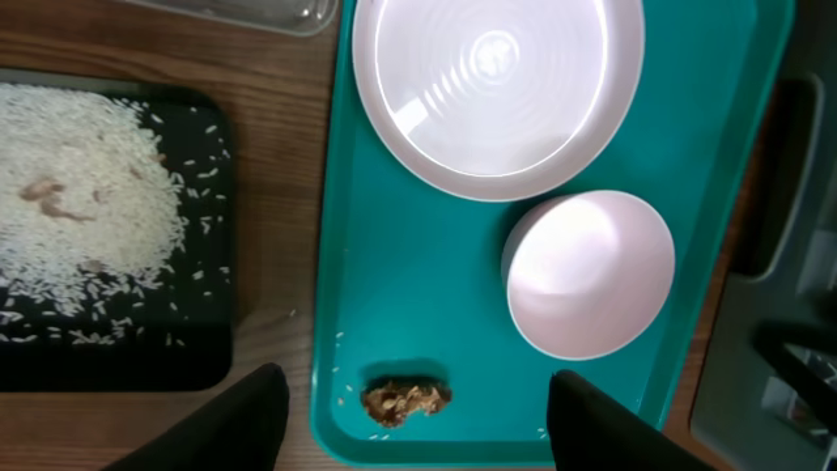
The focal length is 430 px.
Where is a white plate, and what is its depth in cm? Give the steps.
Pixel: (498, 79)
Opposite edges: (362, 100), (631, 100)
Size in the image = 631 - 362 = 269 px
True size ≈ 18.2 cm
Depth = focal length × true size / size in the image = 430 × 18.2 / 269 = 29.1 cm
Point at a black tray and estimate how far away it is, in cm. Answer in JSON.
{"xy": [45, 364], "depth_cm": 27.7}
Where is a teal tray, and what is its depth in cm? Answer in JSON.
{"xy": [413, 318], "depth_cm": 32.1}
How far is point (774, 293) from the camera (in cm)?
32.3
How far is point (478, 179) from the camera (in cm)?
29.3
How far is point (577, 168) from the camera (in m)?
0.29
